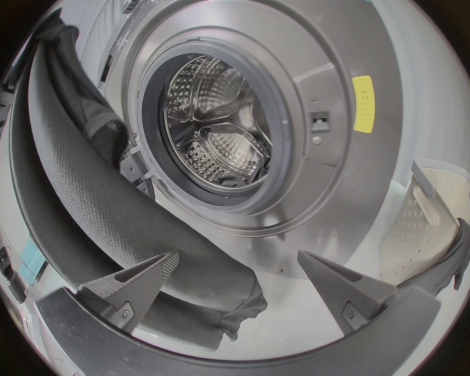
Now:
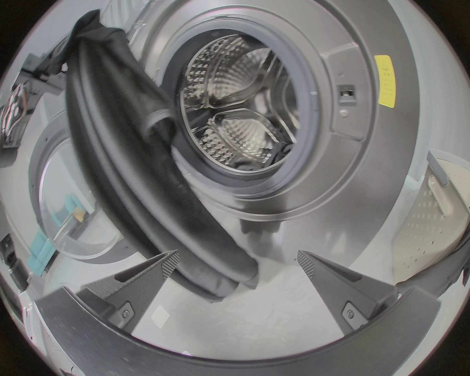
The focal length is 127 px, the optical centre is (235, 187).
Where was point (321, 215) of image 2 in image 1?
[300, 231]
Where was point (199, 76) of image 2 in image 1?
[183, 91]
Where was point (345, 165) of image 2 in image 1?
[319, 188]
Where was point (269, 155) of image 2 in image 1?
[254, 167]
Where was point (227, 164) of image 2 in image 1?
[211, 179]
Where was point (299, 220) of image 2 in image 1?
[280, 236]
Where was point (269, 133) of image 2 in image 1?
[253, 147]
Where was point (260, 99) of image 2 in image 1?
[243, 113]
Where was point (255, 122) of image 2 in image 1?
[239, 135]
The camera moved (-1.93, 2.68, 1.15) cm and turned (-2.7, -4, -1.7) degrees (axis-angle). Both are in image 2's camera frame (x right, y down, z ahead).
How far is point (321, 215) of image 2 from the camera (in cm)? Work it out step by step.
Same point in image 1: (300, 231)
Lens distortion: too large to triangulate
Depth by eye ≈ 19.6 cm
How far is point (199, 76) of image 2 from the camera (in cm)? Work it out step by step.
Same point in image 1: (183, 91)
Lens distortion: too large to triangulate
Depth by eye ≈ 35.9 cm
